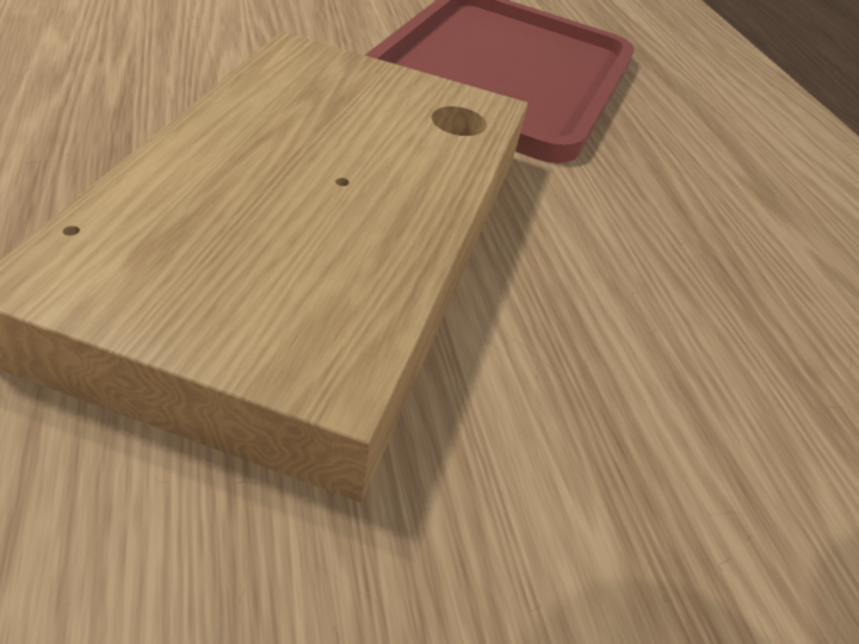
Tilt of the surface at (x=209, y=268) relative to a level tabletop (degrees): 0
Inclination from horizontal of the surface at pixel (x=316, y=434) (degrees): 90
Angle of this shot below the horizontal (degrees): 45
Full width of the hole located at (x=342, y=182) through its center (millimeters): 6
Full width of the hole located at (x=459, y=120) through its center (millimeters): 26
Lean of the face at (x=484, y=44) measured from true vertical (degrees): 90
